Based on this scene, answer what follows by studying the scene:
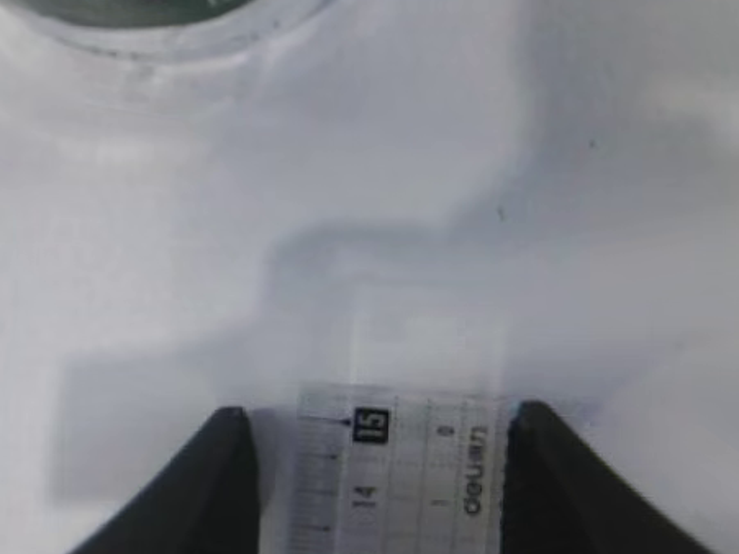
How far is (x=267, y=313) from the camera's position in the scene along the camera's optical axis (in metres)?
0.13

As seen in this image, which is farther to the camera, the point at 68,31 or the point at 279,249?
the point at 279,249

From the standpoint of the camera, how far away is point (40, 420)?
0.414 feet

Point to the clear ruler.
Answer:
(390, 528)

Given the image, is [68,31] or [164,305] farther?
[164,305]

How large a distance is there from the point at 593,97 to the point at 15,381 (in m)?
0.10

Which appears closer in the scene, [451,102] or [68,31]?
[68,31]

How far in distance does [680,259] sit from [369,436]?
0.185 ft

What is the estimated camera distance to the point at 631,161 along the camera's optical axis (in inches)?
4.96

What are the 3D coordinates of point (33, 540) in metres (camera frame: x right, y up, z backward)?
(-0.052, -0.040, -0.127)

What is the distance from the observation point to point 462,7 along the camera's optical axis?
0.12 meters

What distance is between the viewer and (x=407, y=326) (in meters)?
0.13

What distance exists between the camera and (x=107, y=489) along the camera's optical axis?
0.415ft

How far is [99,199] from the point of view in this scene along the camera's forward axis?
4.94 inches

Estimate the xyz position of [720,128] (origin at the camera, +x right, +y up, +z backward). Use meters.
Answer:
(0.055, 0.023, -0.126)

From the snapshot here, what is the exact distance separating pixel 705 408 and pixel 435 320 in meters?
0.04

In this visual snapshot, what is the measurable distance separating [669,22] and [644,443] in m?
0.07

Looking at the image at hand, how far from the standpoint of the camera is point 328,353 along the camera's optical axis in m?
0.13
